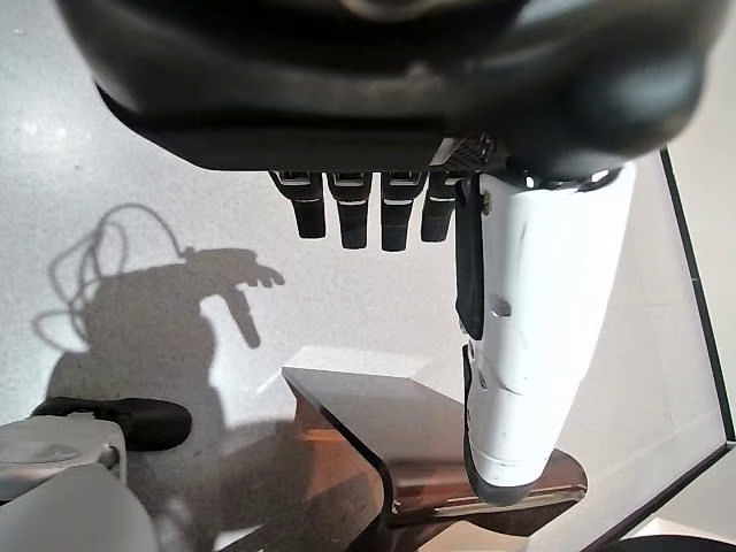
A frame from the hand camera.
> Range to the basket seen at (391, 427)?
About 39.4 cm
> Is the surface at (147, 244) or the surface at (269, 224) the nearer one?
The surface at (147, 244)
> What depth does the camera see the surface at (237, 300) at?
About 58.9 cm
